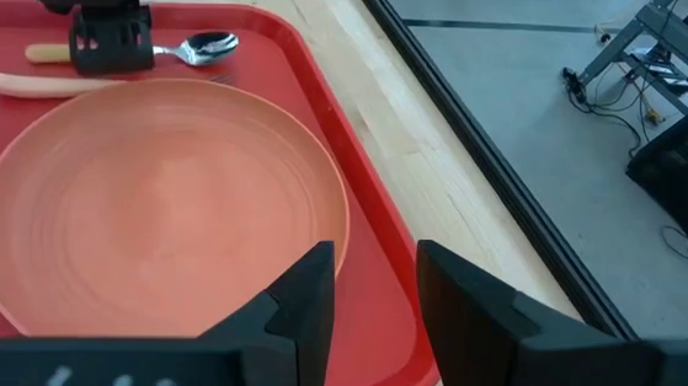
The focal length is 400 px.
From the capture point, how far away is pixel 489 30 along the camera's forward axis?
261.9 cm

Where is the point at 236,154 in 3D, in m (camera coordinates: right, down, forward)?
(-0.094, -0.034, 0.345)

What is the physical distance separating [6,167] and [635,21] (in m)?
2.834

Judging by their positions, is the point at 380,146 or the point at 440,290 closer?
the point at 440,290

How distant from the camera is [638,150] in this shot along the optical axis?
2325 millimetres

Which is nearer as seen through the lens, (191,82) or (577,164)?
(191,82)

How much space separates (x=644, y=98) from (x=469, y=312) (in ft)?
10.442

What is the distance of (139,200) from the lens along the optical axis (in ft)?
0.977

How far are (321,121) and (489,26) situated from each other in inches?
104.64

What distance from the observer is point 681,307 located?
1.705 metres

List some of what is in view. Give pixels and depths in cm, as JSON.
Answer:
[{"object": "tray", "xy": [346, 124], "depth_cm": 38.6}]

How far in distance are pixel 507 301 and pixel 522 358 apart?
0.048 ft

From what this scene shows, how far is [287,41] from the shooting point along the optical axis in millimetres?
454

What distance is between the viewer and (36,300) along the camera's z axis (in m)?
0.230

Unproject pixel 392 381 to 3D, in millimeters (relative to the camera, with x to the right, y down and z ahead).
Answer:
(34, 133, 280)

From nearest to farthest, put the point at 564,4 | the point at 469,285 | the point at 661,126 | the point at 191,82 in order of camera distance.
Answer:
the point at 469,285
the point at 191,82
the point at 661,126
the point at 564,4

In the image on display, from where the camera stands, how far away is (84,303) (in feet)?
0.806

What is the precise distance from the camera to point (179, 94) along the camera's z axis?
0.340m
